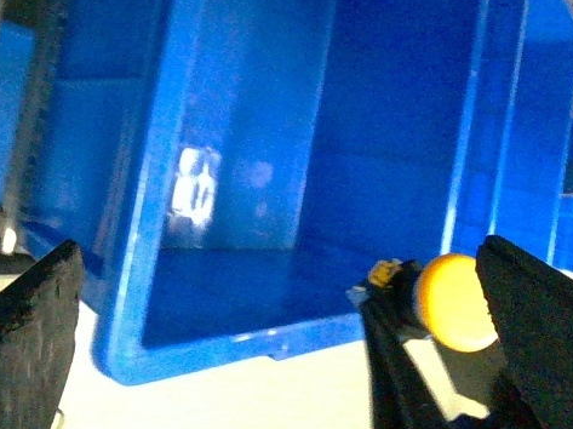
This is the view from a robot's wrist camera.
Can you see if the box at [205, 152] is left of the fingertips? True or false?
True

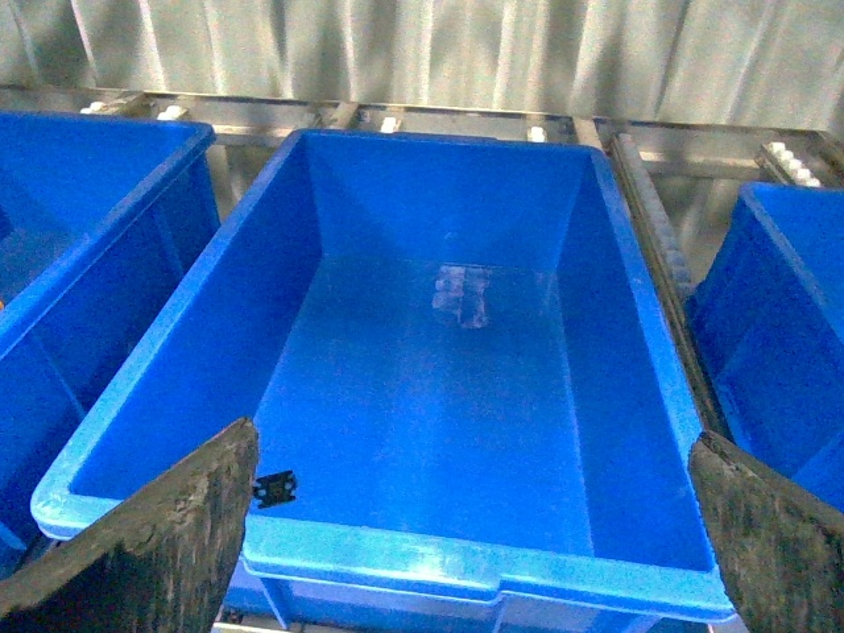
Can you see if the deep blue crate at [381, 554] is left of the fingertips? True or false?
True

